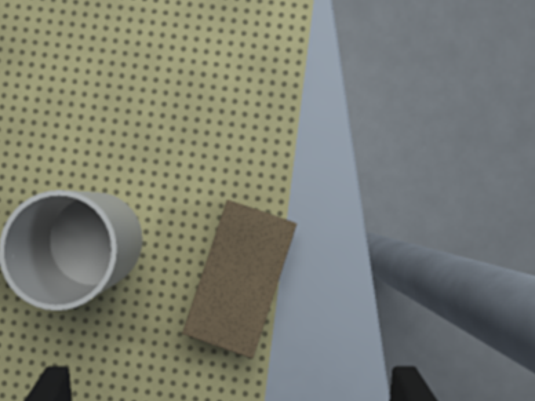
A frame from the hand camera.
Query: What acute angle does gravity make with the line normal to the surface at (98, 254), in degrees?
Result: approximately 0°
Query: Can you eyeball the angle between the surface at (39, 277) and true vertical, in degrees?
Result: approximately 0°
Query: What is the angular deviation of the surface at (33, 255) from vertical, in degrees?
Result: approximately 0°
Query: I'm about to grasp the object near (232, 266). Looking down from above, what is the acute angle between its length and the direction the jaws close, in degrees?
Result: approximately 71°
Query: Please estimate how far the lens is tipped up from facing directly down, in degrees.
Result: approximately 2°
